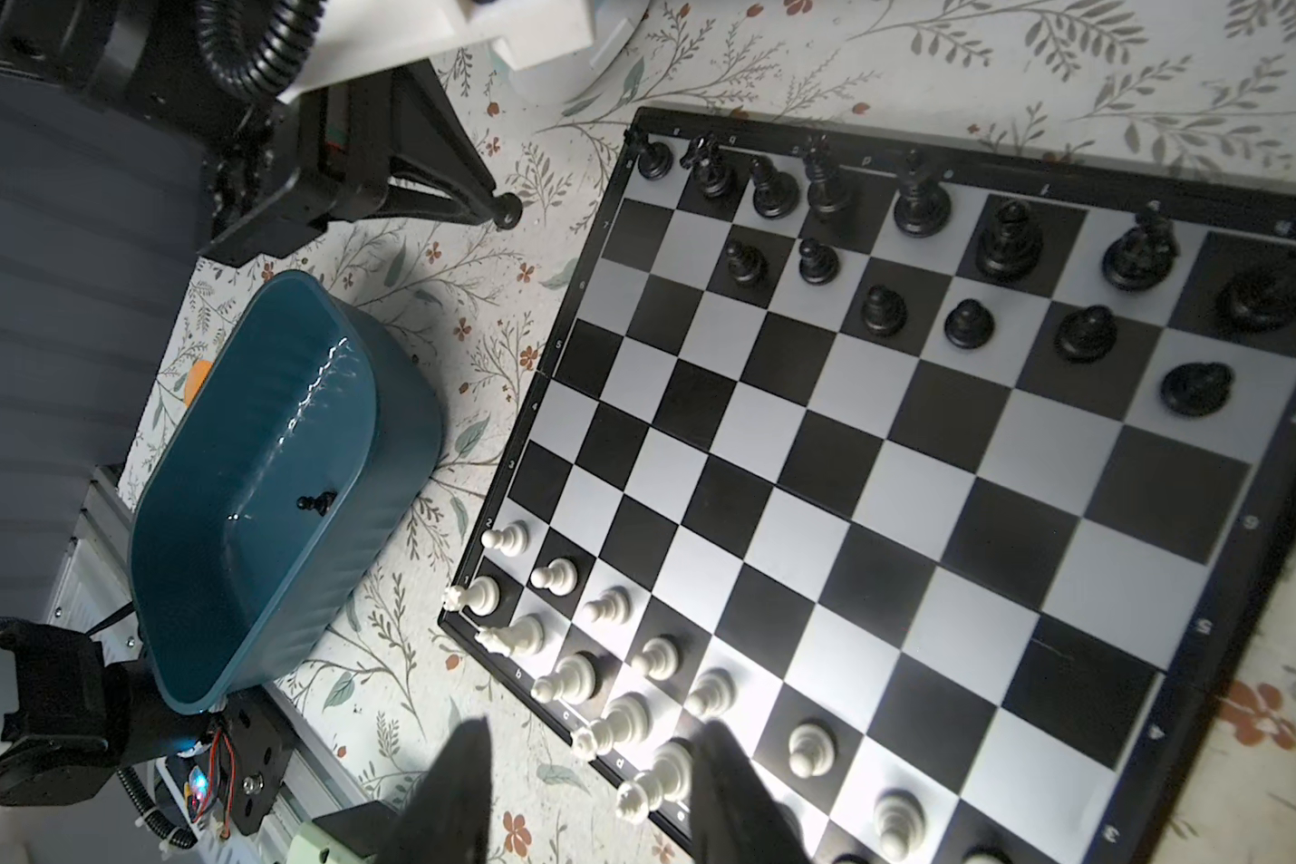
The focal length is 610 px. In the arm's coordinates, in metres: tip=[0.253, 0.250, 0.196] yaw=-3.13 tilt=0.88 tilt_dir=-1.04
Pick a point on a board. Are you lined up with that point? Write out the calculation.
Board: at (964, 554)
Going straight down, the gripper lands at: (813, 649)
Offset right in the image ≈ 0.054 m
Offset up in the image ≈ 0.032 m
Image right, in the arm's axes = (cos(yaw), sin(yaw)) = (cos(-3.13), sin(-3.13)) = (-1.000, -0.012)
Image up, in the arm's axes = (-sin(yaw), cos(yaw)) = (0.012, -1.000)
Move = offset right × image right + offset up × image up = 0.054 × (-1.000, -0.012) + 0.032 × (0.012, -1.000) = (-0.054, -0.033) m
New position = tip + move = (0.253, 0.250) + (-0.054, -0.033) = (0.199, 0.217) m
Length of the move = √((-0.054)² + (-0.033)²) = 0.063 m
Lined up (within 0.02 m)? 0.063 ≥ 0.02, so no
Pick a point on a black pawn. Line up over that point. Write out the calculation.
Black pawn: at (1194, 388)
Going straight down, the gripper lands at: (813, 649)
Offset right in the image ≈ 0.120 m
Offset up in the image ≈ 0.076 m
Image right, in the arm's axes = (cos(yaw), sin(yaw)) = (cos(-3.13), sin(-3.13)) = (-1.000, -0.012)
Image up, in the arm's axes = (-sin(yaw), cos(yaw)) = (0.012, -1.000)
Move = offset right × image right + offset up × image up = 0.120 × (-1.000, -0.012) + 0.076 × (0.012, -1.000) = (-0.119, -0.077) m
New position = tip + move = (0.253, 0.250) + (-0.119, -0.077) = (0.134, 0.173) m
Length of the move = √((-0.119)² + (-0.077)²) = 0.142 m
Lined up before the move (within 0.02 m)? 0.142 ≥ 0.02, so no
